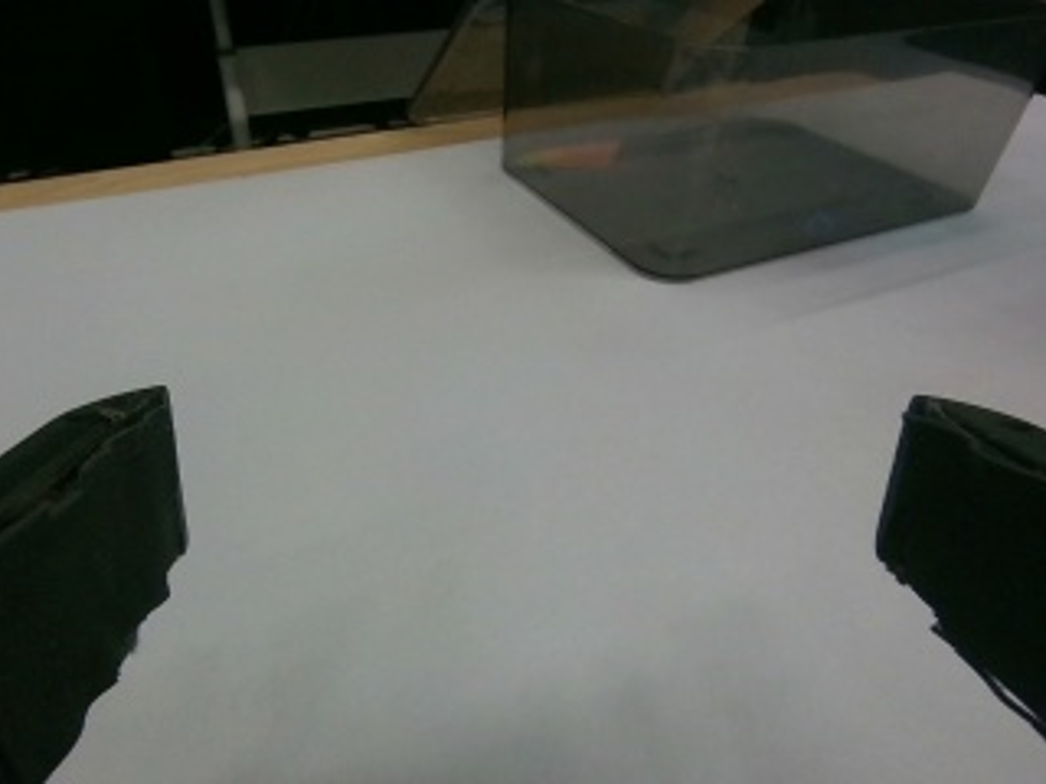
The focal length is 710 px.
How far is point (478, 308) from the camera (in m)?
0.30
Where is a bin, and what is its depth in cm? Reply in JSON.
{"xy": [753, 148], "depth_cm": 28.8}
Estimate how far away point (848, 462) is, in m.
0.23
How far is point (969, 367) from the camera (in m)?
0.27
